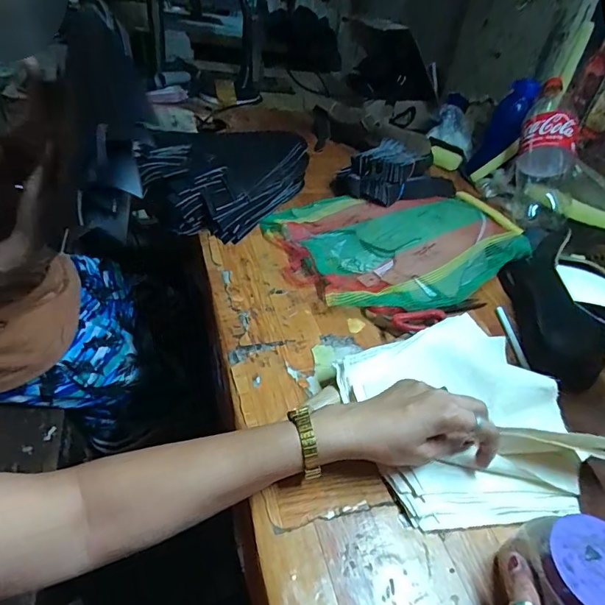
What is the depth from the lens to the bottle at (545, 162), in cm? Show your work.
Opposite edges: (559, 77), (531, 227)
Real size across the view ≈ 27.9 cm
Size in pixels = √((559 - 531)² + (227 - 77)²) = 153 px
Focal length ≈ 460 px
Depth = focal length × real size / size in pixels = 460 × 27.9 / 153 = 83.9 cm
